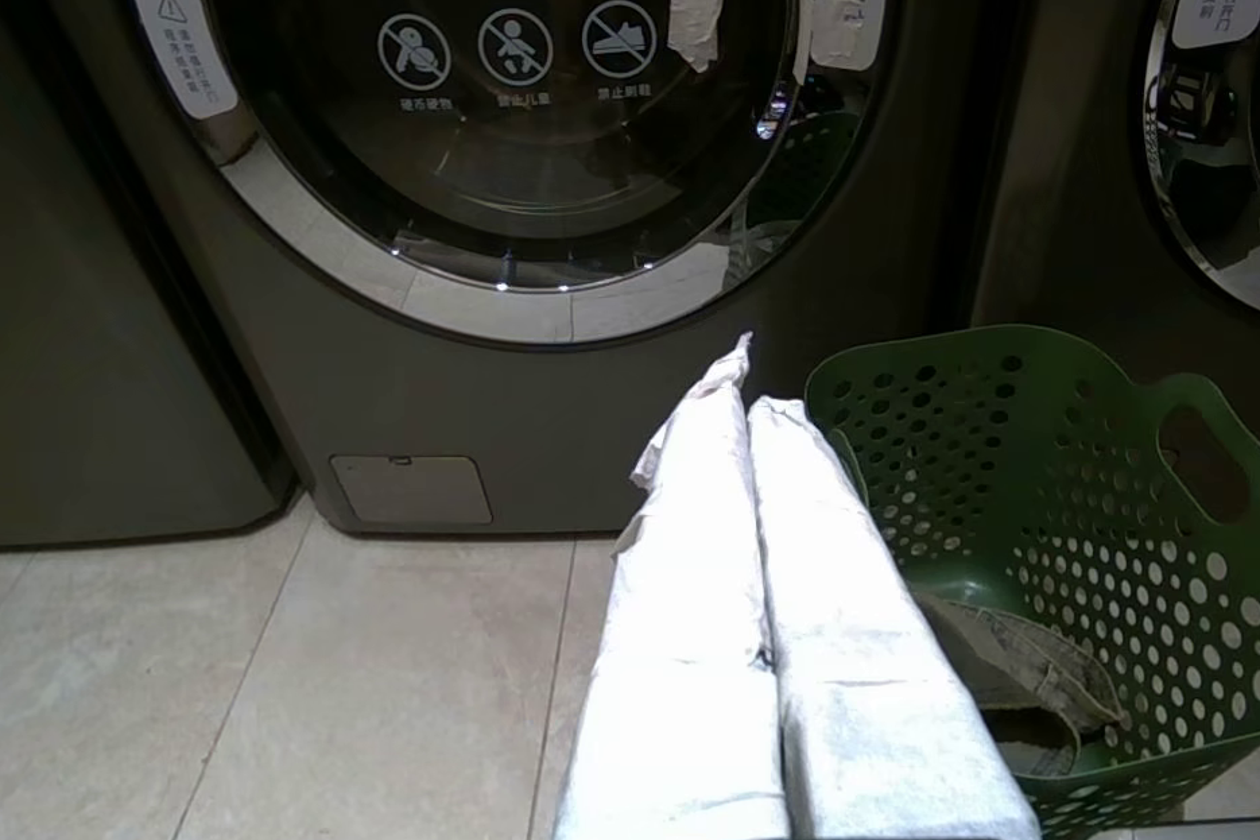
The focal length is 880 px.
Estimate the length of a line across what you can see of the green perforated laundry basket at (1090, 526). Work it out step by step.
True size: about 38.9 cm
Edges: (981, 330), (1225, 769)
Apparent size = sqrt((1225 - 981)^2 + (769 - 330)^2) = 502 px
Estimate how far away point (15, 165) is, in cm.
71.4
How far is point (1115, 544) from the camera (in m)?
0.74
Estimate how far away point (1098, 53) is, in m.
0.62
